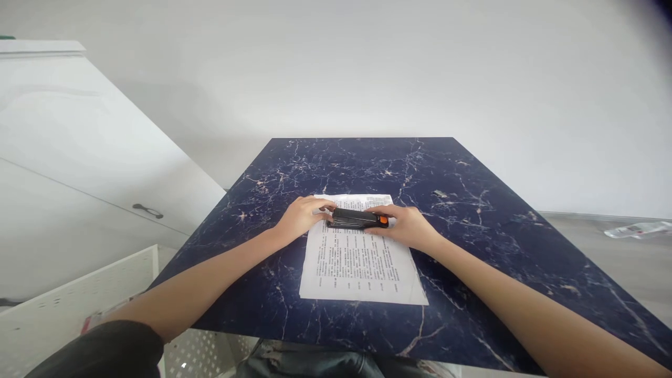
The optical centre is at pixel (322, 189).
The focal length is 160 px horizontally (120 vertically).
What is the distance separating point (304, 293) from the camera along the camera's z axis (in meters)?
0.281

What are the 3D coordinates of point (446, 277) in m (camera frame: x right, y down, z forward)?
(0.220, 0.207, 0.289)

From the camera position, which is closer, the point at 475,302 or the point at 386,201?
the point at 475,302

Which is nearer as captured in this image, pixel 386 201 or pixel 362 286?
pixel 362 286

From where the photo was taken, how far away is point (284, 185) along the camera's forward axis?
19.86 inches

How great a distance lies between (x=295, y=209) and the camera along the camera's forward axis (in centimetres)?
32.6

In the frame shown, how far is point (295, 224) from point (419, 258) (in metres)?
0.255

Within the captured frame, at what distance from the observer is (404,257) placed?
318 millimetres

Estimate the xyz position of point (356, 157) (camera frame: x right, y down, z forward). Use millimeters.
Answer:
(128, -161, 607)

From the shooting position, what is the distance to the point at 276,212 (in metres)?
0.425

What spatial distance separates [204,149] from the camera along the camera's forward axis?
153.3 cm

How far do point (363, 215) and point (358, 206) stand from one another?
91 millimetres

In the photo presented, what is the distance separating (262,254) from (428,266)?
0.312 m

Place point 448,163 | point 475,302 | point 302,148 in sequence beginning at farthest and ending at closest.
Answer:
point 302,148
point 448,163
point 475,302

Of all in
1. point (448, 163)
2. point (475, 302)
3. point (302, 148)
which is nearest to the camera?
point (475, 302)

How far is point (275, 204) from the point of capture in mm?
448

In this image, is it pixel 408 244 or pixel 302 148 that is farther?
pixel 302 148

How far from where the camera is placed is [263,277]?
308 mm

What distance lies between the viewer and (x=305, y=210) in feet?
1.052

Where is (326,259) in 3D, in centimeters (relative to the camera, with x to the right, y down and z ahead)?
(0.7, 18.3, 32.1)

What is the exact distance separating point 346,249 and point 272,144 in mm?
638

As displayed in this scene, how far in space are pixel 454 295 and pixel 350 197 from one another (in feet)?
0.993

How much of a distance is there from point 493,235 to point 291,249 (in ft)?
1.425
